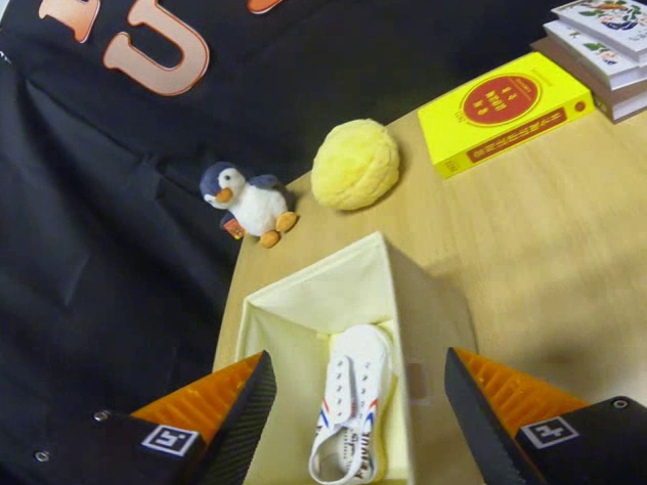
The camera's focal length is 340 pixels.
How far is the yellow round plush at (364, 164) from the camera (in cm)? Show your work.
True span ≈ 13.2 cm
Edge pixels: (313, 164), (398, 164)
Apparent span = 398 - 313 = 85 px
Distance = focal length · true span / apparent span = 340 · 13.2 / 85 = 52.8 cm
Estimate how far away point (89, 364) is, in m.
0.62
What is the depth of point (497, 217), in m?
0.38
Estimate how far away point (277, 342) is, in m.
0.34
